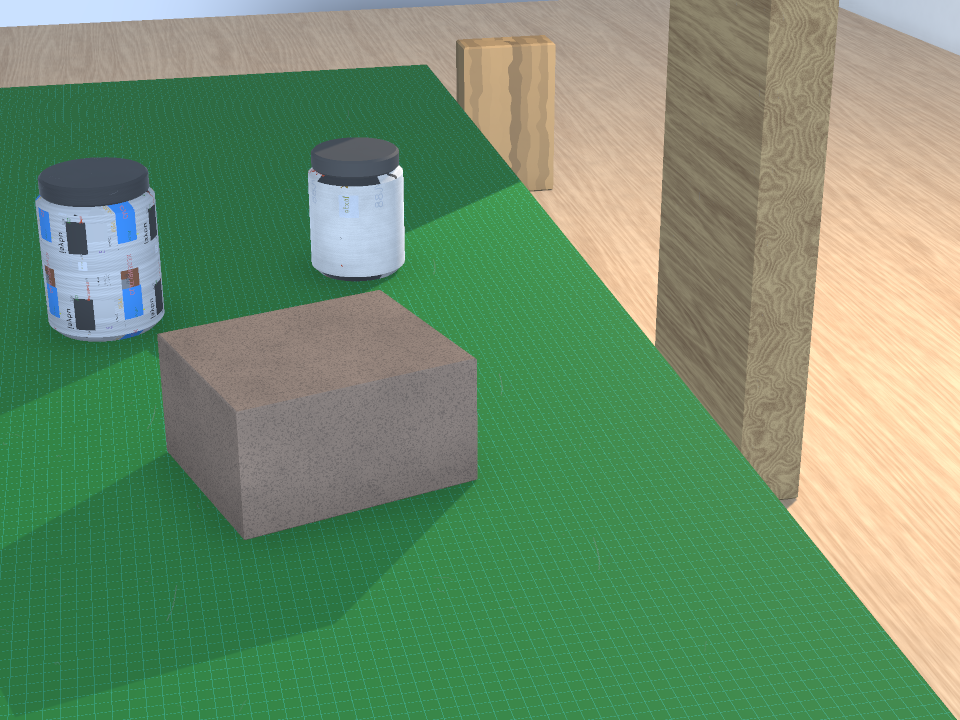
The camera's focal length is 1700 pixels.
camera depth of the jar seen at (356, 209) (centimetres): 139
the box seen at (318, 410) → the surface at (306, 438) length (centimetres): 2
range to the box seen at (318, 410) (centimetres): 102
the jar seen at (356, 209) / the surface at (250, 58) distance (centimetres): 376
